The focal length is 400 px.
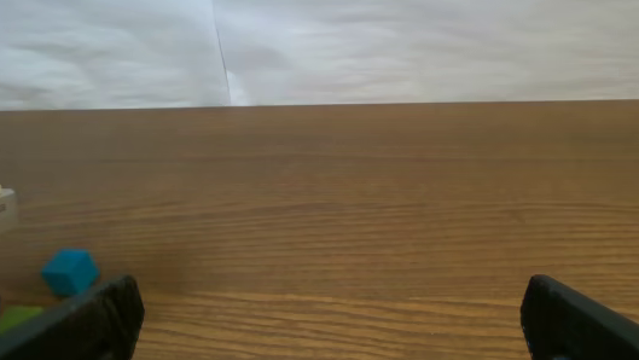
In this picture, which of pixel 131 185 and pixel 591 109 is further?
pixel 591 109

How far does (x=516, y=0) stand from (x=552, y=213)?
0.308 metres

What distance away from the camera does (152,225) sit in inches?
16.11

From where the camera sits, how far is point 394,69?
59.1cm

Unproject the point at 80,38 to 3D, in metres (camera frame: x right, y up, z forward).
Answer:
(-0.375, 0.223, 0.623)

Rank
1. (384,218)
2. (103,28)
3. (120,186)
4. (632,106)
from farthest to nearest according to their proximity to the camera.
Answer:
(103,28) > (632,106) > (120,186) > (384,218)

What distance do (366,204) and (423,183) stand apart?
0.075m

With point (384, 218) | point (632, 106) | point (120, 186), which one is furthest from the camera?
point (632, 106)

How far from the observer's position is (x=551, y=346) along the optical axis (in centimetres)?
8.3

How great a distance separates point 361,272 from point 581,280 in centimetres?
17.4

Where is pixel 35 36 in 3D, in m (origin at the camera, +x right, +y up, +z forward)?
(-0.450, 0.228, 0.632)

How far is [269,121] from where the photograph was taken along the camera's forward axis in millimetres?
602

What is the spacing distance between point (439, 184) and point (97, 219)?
369mm

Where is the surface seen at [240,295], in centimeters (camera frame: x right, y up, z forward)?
(-6.3, -9.3, 32.4)

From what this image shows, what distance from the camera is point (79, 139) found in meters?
0.596

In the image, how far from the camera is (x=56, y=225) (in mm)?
421

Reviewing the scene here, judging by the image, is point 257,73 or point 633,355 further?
point 257,73

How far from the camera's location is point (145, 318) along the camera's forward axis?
311mm

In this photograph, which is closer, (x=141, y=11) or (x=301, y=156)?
(x=301, y=156)

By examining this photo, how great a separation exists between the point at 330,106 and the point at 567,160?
339 mm

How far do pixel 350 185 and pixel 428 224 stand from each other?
0.334 feet

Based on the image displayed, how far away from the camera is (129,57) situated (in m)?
0.633

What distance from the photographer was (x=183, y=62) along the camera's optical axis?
626mm
